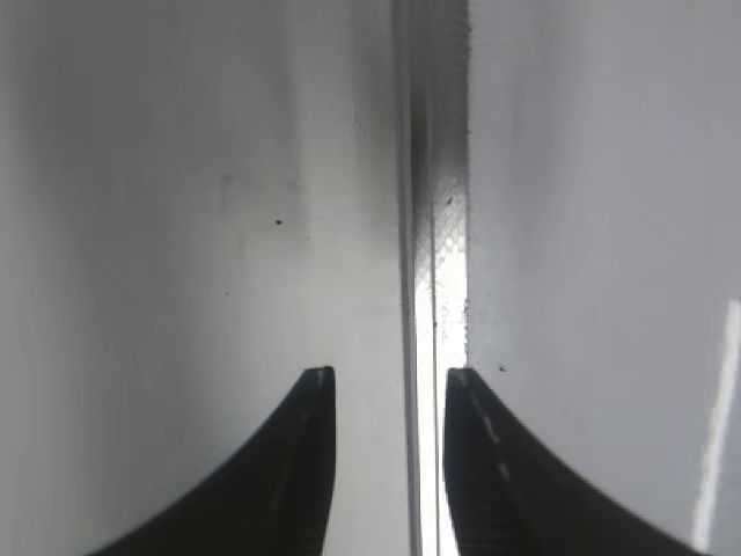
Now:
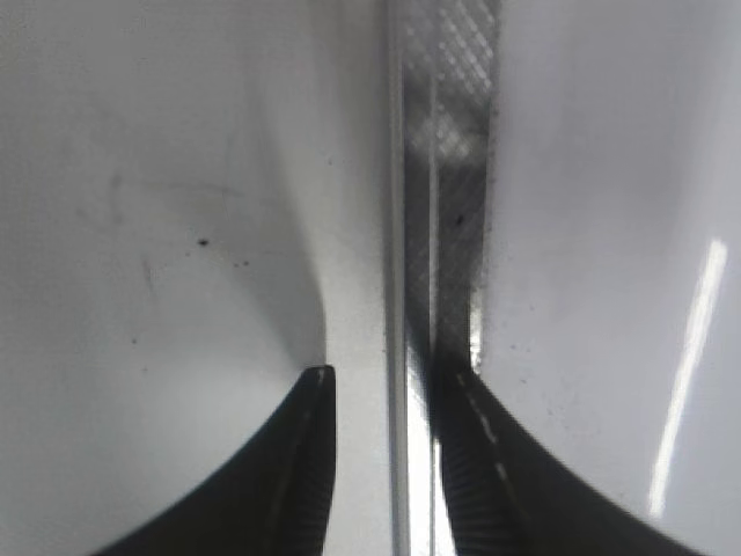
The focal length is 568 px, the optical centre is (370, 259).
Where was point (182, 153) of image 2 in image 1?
[270, 162]
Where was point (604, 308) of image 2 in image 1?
[549, 274]
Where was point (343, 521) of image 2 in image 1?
[366, 443]
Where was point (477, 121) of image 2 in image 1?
[456, 143]
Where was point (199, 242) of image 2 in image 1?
[276, 222]
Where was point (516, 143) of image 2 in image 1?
[482, 157]
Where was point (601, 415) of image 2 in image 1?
[554, 358]
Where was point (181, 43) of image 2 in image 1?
[274, 95]
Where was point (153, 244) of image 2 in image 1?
[247, 222]
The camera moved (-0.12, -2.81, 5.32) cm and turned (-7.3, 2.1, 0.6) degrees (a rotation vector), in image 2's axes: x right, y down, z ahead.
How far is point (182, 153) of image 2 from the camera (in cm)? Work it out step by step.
Same point in image 1: (270, 162)
Lens distortion: small
Corrected for the turn = (270, 162) rotated by (7.3, -2.1, -0.6) degrees = (243, 86)
Disparity in y = 86 - 153 = -67 px
Pixels from centre = 86 - 259 = -173 px
Depth = (focal length × move down - pixels from centre × move ahead) / disparity = (568 × (-2.81) - (-173) × 5.32) / (-67) = (-1596.08 - (-920.36)) / (-67) = -675.72 / (-67) = 10.1 cm
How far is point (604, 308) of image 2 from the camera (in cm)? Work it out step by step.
Same point in image 1: (549, 274)
Lens distortion: small
Corrected for the turn = (549, 274) rotated by (7.3, -2.1, -0.6) degrees = (527, 200)
Disparity in y = 200 - 308 = -108 px
Pixels from centre = 200 - 259 = -59 px
Depth = (focal length × move down - pixels from centre × move ahead) / disparity = (568 × (-2.81) - (-59) × 5.32) / (-108) = (-1596.08 - (-313.88)) / (-108) = -1282.2 / (-108) = 11.9 cm
